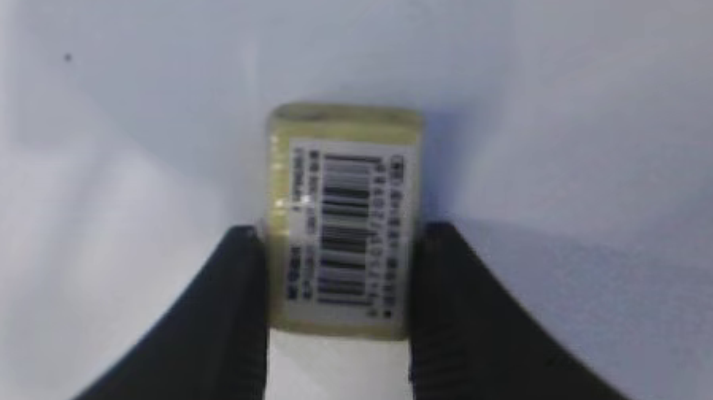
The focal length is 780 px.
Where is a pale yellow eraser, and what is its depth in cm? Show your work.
Pixel: (345, 162)
Edges: (335, 334), (347, 104)
Apparent size = sqrt((347 - 335)^2 + (334 - 104)^2) = 230 px
Actual size ≈ 3.3 cm
Depth = focal length * actual size / apparent size = 780 * 3.3 / 230 = 11.2 cm
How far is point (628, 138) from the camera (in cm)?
11.4
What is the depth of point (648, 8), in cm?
11.0
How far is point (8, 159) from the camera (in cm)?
12.9
